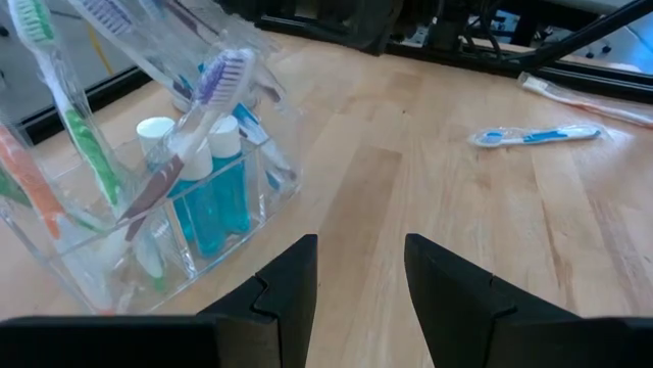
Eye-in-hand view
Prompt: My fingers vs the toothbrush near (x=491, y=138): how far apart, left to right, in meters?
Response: right by 0.178 m

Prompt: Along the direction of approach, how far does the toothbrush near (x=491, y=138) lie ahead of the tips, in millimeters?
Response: 286 mm

